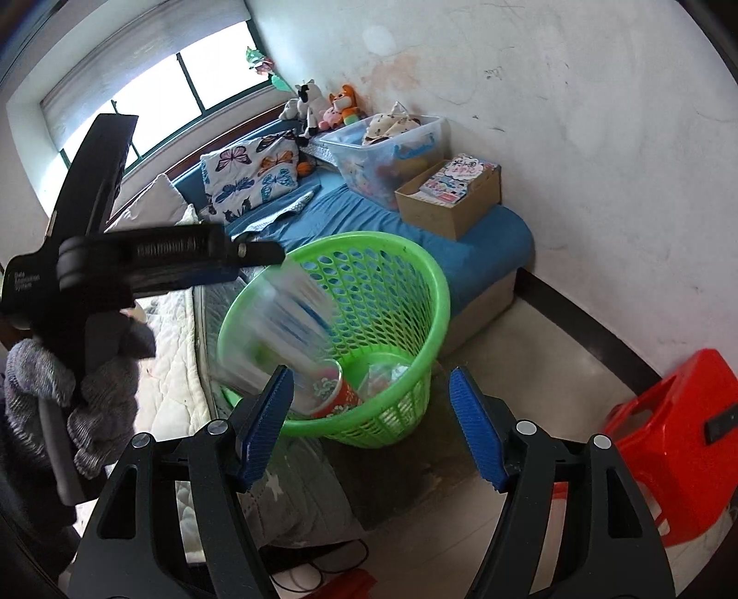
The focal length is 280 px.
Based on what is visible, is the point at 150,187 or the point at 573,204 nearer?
the point at 573,204

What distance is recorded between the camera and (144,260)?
0.089 m

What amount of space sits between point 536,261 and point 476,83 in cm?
57.5

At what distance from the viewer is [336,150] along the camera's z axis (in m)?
0.957

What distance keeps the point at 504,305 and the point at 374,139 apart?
2.317 feet

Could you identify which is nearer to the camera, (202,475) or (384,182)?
(202,475)

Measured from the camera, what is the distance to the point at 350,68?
1.013 metres

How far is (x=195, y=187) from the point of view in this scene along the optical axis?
138.0cm

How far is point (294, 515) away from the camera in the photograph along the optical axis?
0.727ft

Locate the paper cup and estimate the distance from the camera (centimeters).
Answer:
(336,394), 34.8 centimeters

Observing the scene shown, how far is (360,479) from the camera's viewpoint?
377mm

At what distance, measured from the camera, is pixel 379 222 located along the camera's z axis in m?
0.885

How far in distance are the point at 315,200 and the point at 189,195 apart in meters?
0.895

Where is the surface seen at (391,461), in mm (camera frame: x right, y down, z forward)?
(32, 253, 386)

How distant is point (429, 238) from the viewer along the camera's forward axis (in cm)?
77.0

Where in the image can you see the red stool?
[683, 429]

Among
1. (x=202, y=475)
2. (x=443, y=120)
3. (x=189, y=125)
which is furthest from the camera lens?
(x=189, y=125)

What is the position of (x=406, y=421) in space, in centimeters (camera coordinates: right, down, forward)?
(4.3, 15.1, 32.0)

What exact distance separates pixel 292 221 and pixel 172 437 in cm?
99.7
